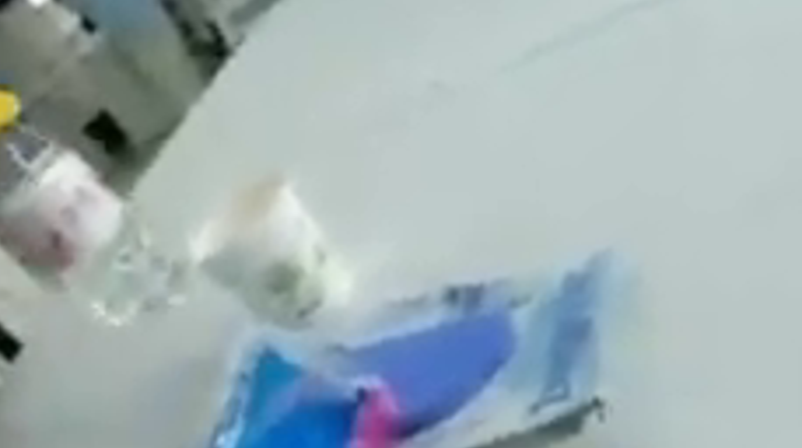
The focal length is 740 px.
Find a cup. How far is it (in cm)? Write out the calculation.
Position in the image: (260, 246)
Edge pixels: (230, 289), (316, 228)
Span in the image = sqrt((316 - 230)^2 + (289 - 228)^2) = 105 px
Real span: about 6.0 cm
Depth = focal length * real span / span in the image = 740 * 6.0 / 105 = 42.3 cm
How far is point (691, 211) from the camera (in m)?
0.305
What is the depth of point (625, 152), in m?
0.370
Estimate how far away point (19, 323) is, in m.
2.175
